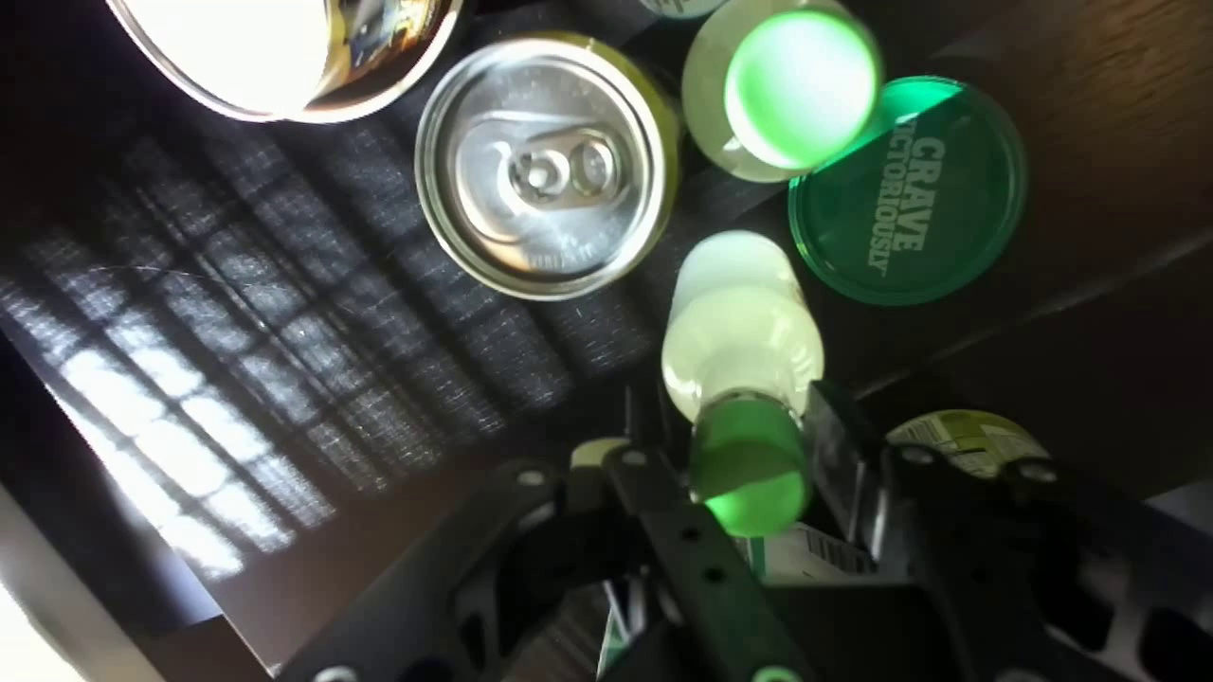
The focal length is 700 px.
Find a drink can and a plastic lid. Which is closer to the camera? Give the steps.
Drink can: pixel (550, 119), depth: about 14.2 cm
Plastic lid: pixel (802, 79), depth: about 11.2 cm
Depths: 11.2 < 14.2
Closer to the camera: plastic lid
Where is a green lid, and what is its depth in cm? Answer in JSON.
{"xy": [903, 211], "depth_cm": 27.4}
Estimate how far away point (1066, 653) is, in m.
0.07
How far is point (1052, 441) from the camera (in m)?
0.30
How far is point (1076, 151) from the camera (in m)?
0.26
